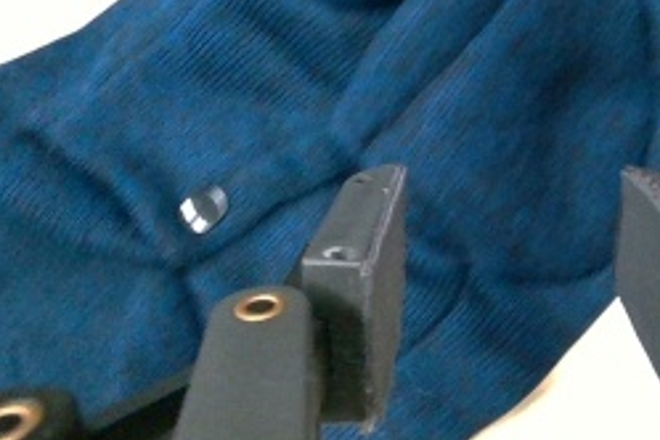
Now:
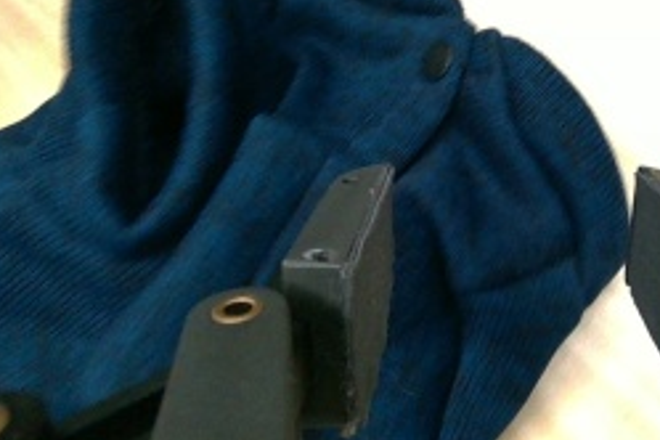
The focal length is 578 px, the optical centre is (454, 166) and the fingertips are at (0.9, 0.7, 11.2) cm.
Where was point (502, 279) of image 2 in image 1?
out of view
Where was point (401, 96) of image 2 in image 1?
out of view
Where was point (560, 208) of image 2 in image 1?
out of view
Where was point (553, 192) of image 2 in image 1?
out of view
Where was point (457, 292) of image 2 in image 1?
[659, 50]
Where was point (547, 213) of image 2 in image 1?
out of view
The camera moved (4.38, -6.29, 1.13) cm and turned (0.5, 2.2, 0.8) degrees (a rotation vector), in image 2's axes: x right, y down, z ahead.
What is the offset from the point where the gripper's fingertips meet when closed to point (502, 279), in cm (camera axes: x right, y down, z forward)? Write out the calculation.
In image 1: out of view, so can't triangulate
Depth ≈ 14.7 cm
Right of the camera = (x - centre x) × depth / focal length = (502 - 454) × 14.7 / 578 = 1.2 cm
Down from the camera = (y - centre y) × depth / focal length = (279 - 166) × 14.7 / 578 = 2.9 cm
From the fingertips = (right, down, depth) - fingertips = (1.2, 2.9, 14.7) - (0.9, 0.7, 11.2) = (0.3, 2.2, 3.5) cm
Between the fingers? no
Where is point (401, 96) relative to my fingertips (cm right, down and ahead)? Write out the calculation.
In image 1: out of view, so can't triangulate
Depth ≈ 17.1 cm
Right of the camera = (x - centre x) × depth / focal length = (401 - 454) × 17.1 / 578 = -1.6 cm
Down from the camera = (y - centre y) × depth / focal length = (96 - 166) × 17.1 / 578 = -2.1 cm
From the fingertips = (right, down, depth) - fingertips = (-1.6, -2.1, 17.1) - (0.9, 0.7, 11.2) = (-2.5, -2.8, 5.9) cm
Between the fingers? no
